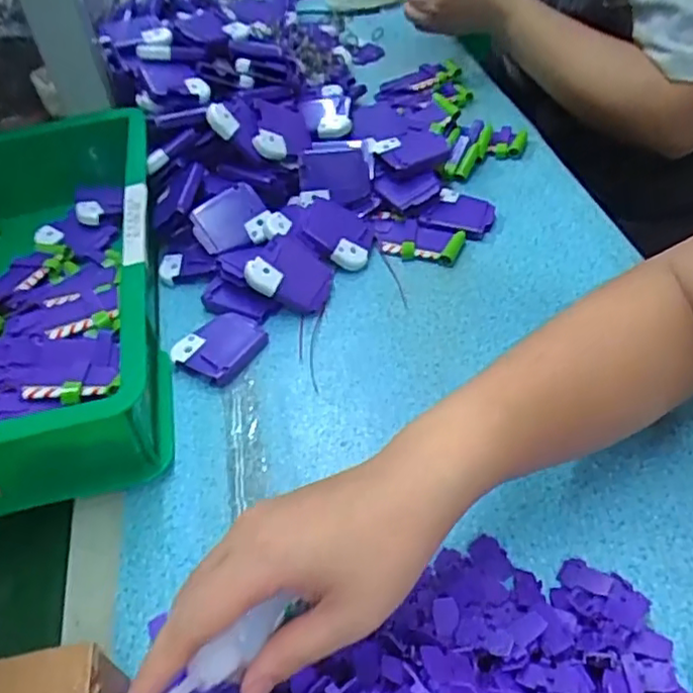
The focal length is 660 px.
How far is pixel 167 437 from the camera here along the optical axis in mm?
426

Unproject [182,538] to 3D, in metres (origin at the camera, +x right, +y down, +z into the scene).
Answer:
(-0.097, 0.113, 0.390)

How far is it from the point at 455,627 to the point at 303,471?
139mm

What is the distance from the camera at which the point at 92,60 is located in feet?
1.795

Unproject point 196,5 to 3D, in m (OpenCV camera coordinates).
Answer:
(-0.141, -0.319, 0.621)

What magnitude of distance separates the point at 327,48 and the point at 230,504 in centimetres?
53.3

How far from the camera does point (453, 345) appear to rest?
1.590ft

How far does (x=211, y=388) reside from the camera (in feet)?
1.529

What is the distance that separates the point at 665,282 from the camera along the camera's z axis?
367mm

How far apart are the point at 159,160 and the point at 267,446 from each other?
0.867ft

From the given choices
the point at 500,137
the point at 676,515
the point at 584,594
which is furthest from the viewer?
the point at 500,137

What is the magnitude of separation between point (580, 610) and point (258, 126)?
0.422 metres

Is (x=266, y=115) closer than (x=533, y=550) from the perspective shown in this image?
No

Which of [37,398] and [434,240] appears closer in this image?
[37,398]

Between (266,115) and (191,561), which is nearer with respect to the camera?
(191,561)

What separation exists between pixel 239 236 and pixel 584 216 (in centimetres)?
30.5

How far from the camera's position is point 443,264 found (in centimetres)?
54.7

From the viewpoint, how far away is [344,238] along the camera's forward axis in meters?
0.536

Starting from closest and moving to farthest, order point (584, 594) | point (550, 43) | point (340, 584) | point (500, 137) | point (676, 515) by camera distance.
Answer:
point (340, 584) < point (584, 594) < point (676, 515) < point (500, 137) < point (550, 43)

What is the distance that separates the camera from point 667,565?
36.1 centimetres

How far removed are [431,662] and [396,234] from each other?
1.192 feet

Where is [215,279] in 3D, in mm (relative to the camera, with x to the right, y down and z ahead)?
(-103, -53, 519)

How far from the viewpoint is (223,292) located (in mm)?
512
